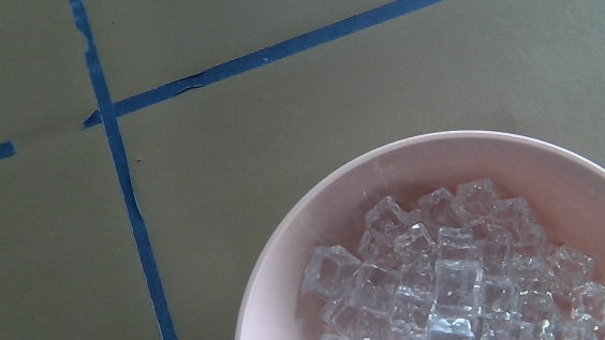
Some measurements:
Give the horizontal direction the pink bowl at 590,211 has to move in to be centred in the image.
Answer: left
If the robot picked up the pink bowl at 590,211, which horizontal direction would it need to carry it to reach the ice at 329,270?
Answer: left
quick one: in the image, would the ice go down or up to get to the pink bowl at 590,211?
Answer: up
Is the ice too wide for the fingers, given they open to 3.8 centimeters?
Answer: no
